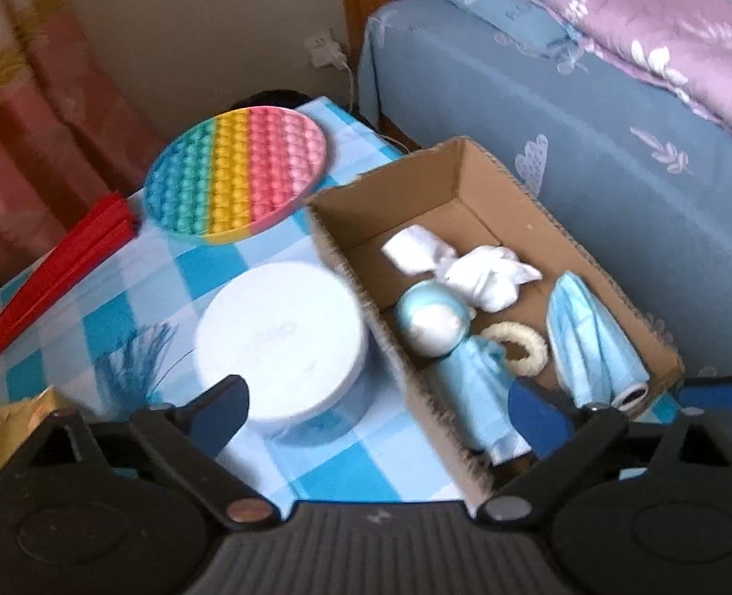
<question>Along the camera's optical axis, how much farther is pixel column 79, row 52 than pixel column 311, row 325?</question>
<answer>425 mm</answer>
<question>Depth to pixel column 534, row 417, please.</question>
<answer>116 mm</answer>
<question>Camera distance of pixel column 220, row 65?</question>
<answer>978 mm</answer>
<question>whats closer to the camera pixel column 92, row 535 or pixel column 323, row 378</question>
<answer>Pixel column 92, row 535</answer>
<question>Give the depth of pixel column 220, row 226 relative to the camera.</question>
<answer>372 mm</answer>
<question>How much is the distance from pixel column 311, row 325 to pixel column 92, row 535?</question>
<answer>192 mm</answer>
